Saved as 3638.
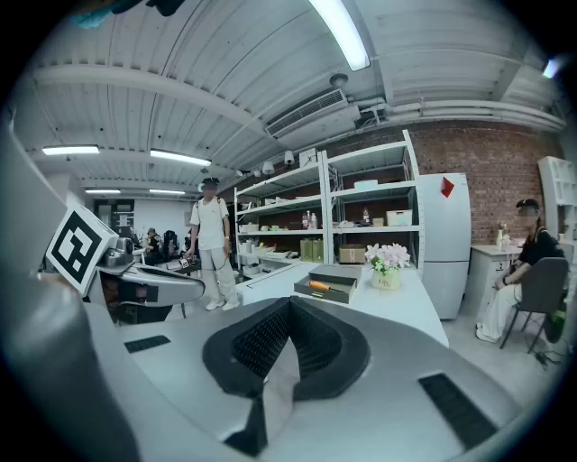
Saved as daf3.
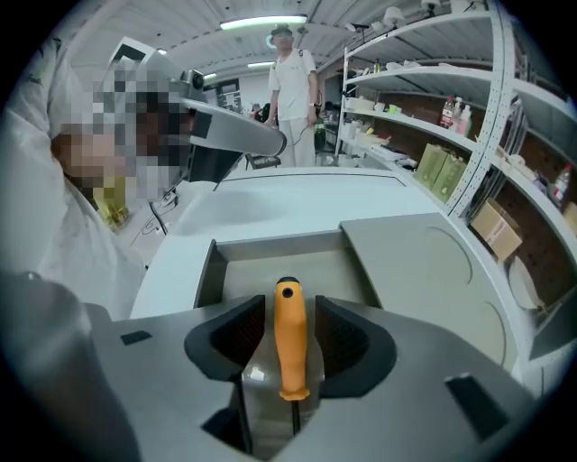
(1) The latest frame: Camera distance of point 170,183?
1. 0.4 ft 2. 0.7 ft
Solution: 1.
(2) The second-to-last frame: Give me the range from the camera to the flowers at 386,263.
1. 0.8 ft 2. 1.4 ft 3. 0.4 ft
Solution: 2.
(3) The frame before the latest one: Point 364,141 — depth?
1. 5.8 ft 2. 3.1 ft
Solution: 1.
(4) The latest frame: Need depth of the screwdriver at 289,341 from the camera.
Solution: 0.3 ft.
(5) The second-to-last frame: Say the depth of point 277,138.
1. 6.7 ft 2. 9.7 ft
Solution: 1.
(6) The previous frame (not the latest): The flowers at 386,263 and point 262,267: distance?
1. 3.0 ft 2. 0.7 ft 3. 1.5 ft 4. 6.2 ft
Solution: 4.
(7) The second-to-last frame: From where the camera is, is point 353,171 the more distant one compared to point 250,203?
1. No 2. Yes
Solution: 1.
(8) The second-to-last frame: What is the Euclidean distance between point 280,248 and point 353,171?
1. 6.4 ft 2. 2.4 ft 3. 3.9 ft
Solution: 1.
